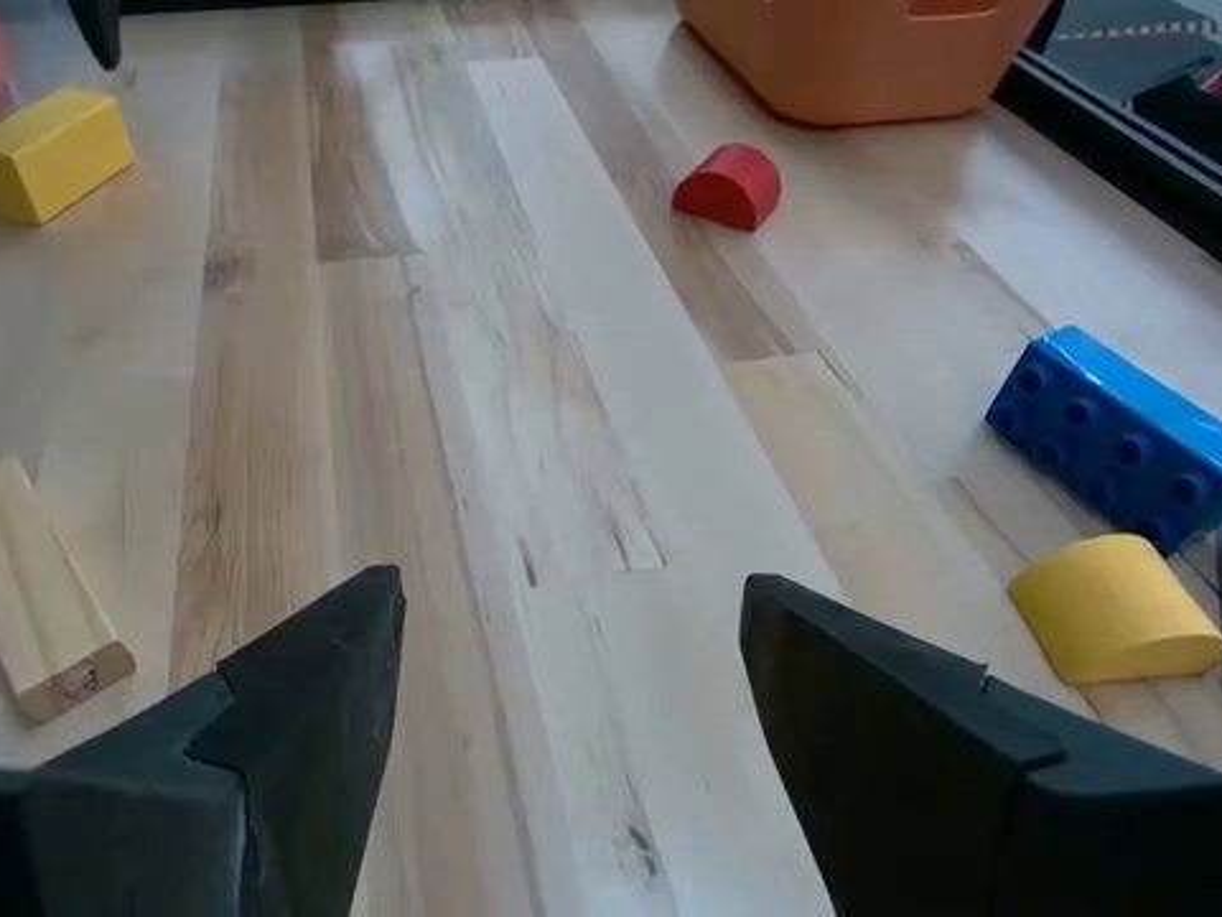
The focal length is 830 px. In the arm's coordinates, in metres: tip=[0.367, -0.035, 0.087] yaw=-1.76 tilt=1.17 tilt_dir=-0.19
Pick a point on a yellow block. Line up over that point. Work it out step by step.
Yellow block: at (57, 149)
Going straight down, the gripper lands at: (550, 870)
Offset right in the picture ≈ -0.191 m
Offset up in the picture ≈ 0.262 m
Picture right, in the arm's axes = (cos(yaw), sin(yaw)) = (cos(-1.76), sin(-1.76)) = (-0.188, -0.982)
Picture up, in the arm's axes = (-sin(yaw), cos(yaw)) = (0.982, -0.188)
Move = offset right × picture right + offset up × picture up = -0.191 × (-0.188, -0.982) + 0.262 × (0.982, -0.188) = (0.293, 0.138) m
Target = tip + move = (0.367, -0.035) + (0.293, 0.138) = (0.660, 0.103) m
Length of the move = √(0.293² + 0.138²) = 0.324 m
Lined up before the move (within 0.02 m)? 0.324 ≥ 0.02, so no
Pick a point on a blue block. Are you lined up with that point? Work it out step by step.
Blue block: at (1154, 459)
Going straight down, the gripper lands at: (550, 870)
Offset right in the picture ≈ 0.166 m
Offset up in the picture ≈ 0.095 m
Picture right, in the arm's axes = (cos(yaw), sin(yaw)) = (cos(-1.76), sin(-1.76)) = (-0.188, -0.982)
Picture up, in the arm's axes = (-sin(yaw), cos(yaw)) = (0.982, -0.188)
Move = offset right × picture right + offset up × picture up = 0.166 × (-0.188, -0.982) + 0.095 × (0.982, -0.188) = (0.062, -0.181) m
Target = tip + move = (0.367, -0.035) + (0.062, -0.181) = (0.429, -0.216) m
Length of the move = √(0.062² + (-0.181)²) = 0.191 m
Lined up (within 0.02 m)? 0.191 ≥ 0.02, so no
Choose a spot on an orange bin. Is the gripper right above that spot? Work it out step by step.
Orange bin: at (849, 62)
Going straight down, the gripper lands at: (550, 870)
Offset right in the picture ≈ 0.147 m
Offset up in the picture ≈ 0.332 m
Picture right, in the arm's axes = (cos(yaw), sin(yaw)) = (cos(-1.76), sin(-1.76)) = (-0.188, -0.982)
Picture up, in the arm's axes = (-sin(yaw), cos(yaw)) = (0.982, -0.188)
Move = offset right × picture right + offset up × picture up = 0.147 × (-0.188, -0.982) + 0.332 × (0.982, -0.188) = (0.298, -0.207) m
Target = tip + move = (0.367, -0.035) + (0.298, -0.207) = (0.665, -0.242) m
Length of the move = √(0.298² + (-0.207)²) = 0.363 m
Lined up (within 0.02 m)? 0.363 ≥ 0.02, so no
